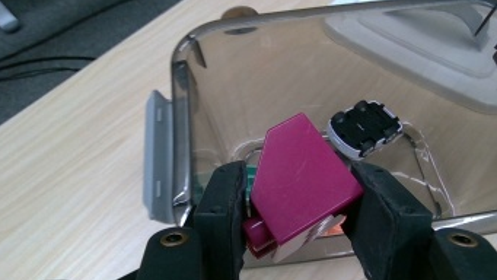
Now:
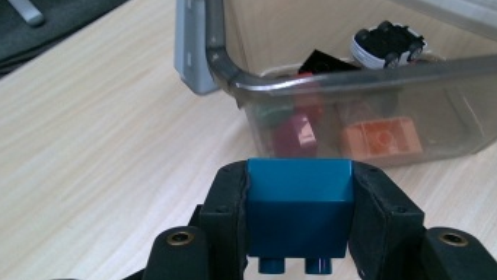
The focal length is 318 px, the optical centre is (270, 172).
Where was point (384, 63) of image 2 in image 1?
[359, 153]
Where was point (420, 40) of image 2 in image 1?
[395, 122]
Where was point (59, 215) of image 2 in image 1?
out of view
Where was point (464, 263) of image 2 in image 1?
on the gripper
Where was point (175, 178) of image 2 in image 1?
hidden
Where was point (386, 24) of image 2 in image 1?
[363, 103]
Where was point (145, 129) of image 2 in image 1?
[120, 206]
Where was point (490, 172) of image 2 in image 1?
hidden
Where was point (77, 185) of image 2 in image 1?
[51, 272]
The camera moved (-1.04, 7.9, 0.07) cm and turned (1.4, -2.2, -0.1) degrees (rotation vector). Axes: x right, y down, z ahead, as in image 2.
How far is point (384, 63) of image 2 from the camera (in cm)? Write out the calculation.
Same point in image 1: (359, 153)
Lens distortion: small
Without the rotation = (359, 153) rotated by (-1.4, 2.2, 0.1) degrees = (372, 161)
Parallax in y = 161 - 63 = 98 px
Pixels from centre = 161 - 172 = -11 px
Depth = (focal length * move down - pixels from centre * move ahead) / parallax = (318 * 7.9 - (-11) * 0.07) / 98 = (2512.2 - (-0.77)) / 98 = 2512.97 / 98 = 25.6 cm
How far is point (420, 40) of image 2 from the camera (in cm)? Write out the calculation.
Same point in image 1: (395, 122)
Lens distortion: small
Without the rotation = (395, 122) rotated by (-1.4, 2.2, 0.1) degrees = (409, 129)
Parallax in y = 129 - 40 = 89 px
Pixels from centre = 129 - 172 = -43 px
Depth = (focal length * move down - pixels from centre * move ahead) / parallax = (318 * 7.9 - (-43) * 0.07) / 89 = (2512.2 - (-3.01)) / 89 = 2515.21 / 89 = 28.3 cm
